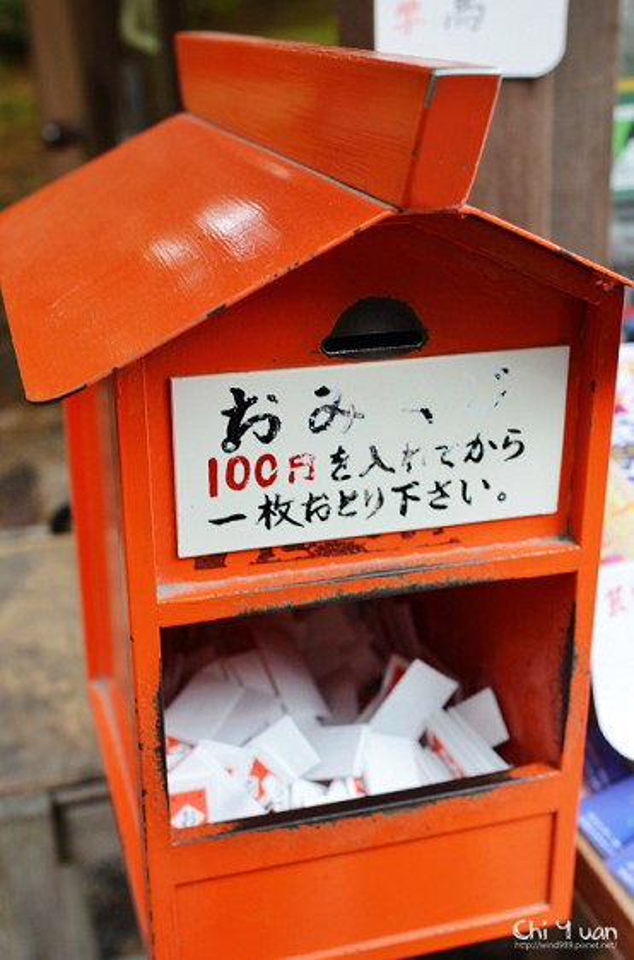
Query: How long is the lower wooden panel at (375, 897), measured along its longest visible side?
Result: 7.9 in.
